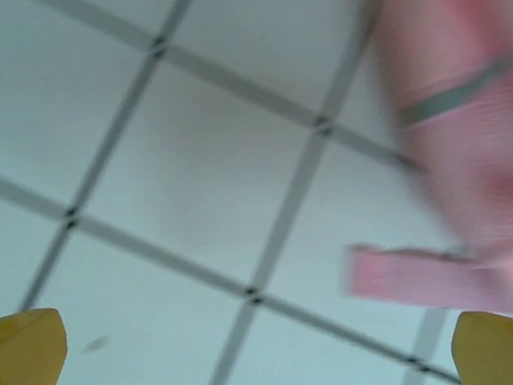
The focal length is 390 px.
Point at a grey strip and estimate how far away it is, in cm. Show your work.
Position in the image: (92, 227)
Endpoints: (79, 222), (243, 292)
Span in pixels = √((243 − 79)² + (292 − 222)²) = 178 px
Real span ≈ 9.0 cm
Depth = focal length × real span / span in pixels = 390 × 9.0 / 178 = 19.7 cm
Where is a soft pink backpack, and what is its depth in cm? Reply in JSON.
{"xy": [474, 27], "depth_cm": 17.3}
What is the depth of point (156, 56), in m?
0.211
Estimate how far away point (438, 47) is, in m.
0.179
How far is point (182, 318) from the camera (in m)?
0.197
